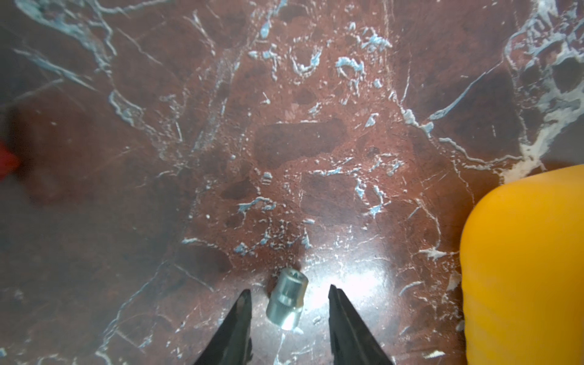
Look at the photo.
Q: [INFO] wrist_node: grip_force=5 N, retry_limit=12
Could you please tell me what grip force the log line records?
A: The log line records a grip force of 5 N.
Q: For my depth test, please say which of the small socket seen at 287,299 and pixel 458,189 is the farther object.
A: pixel 458,189
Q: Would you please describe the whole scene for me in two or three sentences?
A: The view looks down on a glossy, reddish-brown marbled surface with pale veins and a bright reflection. Near the bottom, a small silvery cylinder lies between two dark gripper tips. A smooth yellow object fills part of the right side, and a blurry bit of something red shows at the left edge.
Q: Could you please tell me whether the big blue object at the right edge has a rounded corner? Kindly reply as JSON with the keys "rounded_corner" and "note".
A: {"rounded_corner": true, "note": "The big object at the right edge is yellow, not blue."}
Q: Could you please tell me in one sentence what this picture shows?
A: The picture shows a small, shiny metal cylinder on a reddish-brown marbled surface, with two dark gripper tips on either side of it and part of a yellow object at the right.
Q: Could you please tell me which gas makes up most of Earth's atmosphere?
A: Nitrogen makes up most of Earth's atmosphere.
